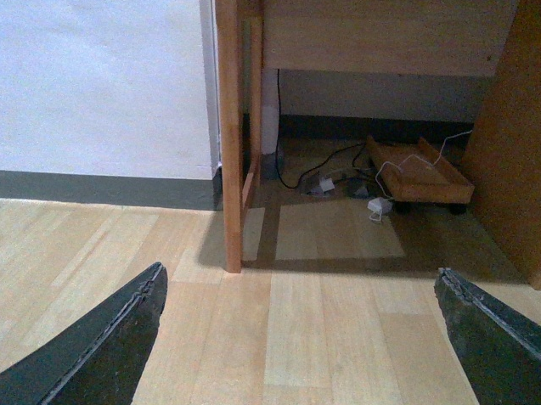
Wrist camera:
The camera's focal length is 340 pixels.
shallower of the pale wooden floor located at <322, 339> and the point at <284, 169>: the pale wooden floor located at <322, 339>
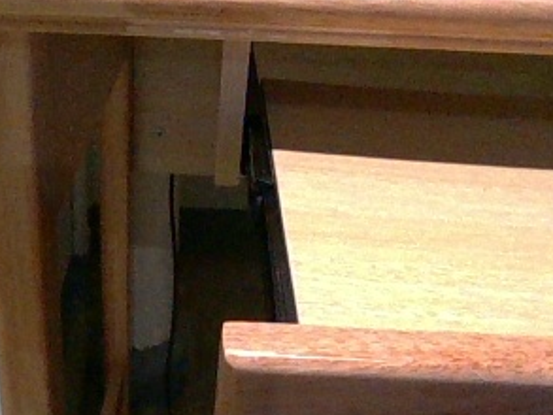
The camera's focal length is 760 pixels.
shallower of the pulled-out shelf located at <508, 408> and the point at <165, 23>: the pulled-out shelf located at <508, 408>
